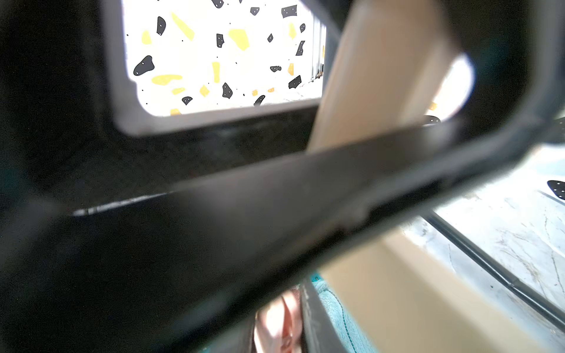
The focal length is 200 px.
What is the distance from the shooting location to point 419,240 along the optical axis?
1.098ft

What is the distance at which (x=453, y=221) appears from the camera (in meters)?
0.347

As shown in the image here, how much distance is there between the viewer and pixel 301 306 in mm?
76

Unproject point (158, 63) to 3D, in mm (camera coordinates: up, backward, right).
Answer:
(232, -441, -267)

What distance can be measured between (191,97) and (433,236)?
598mm

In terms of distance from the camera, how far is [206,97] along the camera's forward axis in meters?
0.542

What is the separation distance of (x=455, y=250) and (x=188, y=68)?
637mm

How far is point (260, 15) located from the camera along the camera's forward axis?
504mm

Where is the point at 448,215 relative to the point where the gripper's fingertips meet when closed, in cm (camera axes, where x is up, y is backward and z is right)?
(-1.6, -25.8, 30.3)

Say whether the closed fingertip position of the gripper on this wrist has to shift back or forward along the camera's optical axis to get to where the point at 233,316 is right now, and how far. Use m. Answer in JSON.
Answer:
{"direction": "back", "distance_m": 0.072}

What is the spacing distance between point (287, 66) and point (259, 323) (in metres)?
0.671

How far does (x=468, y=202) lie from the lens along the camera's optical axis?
36.3 centimetres

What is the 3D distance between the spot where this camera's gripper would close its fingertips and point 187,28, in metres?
0.529

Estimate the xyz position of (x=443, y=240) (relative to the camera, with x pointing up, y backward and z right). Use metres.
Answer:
(-0.101, -0.330, 0.275)

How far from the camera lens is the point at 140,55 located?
0.416 meters

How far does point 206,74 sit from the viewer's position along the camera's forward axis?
1.673 feet

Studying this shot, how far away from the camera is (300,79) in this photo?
0.692 metres

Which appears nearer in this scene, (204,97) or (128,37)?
(128,37)

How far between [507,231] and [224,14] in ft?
2.230

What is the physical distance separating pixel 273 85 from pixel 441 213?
1.769 feet

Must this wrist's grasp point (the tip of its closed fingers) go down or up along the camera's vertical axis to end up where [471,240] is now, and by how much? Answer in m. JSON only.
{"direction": "down", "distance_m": 0.049}

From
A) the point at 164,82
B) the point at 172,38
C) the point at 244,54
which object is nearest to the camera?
the point at 172,38

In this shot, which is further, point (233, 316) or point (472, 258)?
point (472, 258)

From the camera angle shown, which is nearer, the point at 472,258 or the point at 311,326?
the point at 311,326

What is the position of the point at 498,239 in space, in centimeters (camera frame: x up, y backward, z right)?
(-9.8, -32.2, 35.8)

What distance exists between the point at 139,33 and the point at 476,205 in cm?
71.3

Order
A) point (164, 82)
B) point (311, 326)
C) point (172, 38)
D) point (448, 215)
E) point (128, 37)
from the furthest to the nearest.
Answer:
point (164, 82) → point (172, 38) → point (128, 37) → point (448, 215) → point (311, 326)
